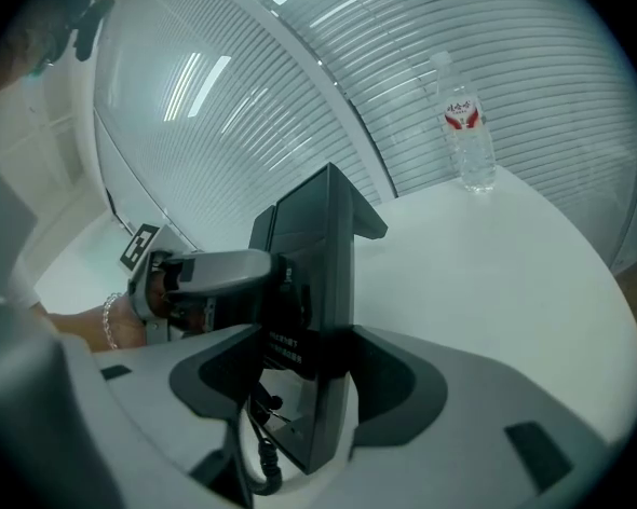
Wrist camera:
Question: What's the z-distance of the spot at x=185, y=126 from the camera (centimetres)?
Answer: roughly 37 centimetres

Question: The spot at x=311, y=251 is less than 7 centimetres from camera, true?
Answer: no

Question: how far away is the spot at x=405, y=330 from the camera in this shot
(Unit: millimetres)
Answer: roughly 165 millimetres

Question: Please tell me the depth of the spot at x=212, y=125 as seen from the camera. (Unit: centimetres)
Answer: roughly 36 centimetres

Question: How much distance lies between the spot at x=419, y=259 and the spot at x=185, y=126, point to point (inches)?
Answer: roughly 30 inches

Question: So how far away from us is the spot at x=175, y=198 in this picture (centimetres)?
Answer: roughly 65 centimetres

